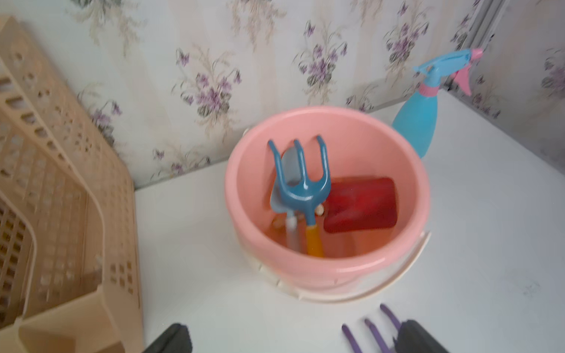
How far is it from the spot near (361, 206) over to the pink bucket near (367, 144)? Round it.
~7 centimetres
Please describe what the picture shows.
The picture shows a white surface against a floral-patterned wall, holding a pink pot with a blue fork-shaped tool and a red object inside, a spray bottle behind it, a tan perforated basket on the left, and purple prongs at the bottom edge.
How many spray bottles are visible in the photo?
There is one spray bottle visible.
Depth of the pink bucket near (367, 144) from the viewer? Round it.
Looks like 32 centimetres.
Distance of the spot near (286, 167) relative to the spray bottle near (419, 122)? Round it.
Around 28 centimetres.
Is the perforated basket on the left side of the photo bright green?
No, the perforated basket on the left is tan rather than bright green.
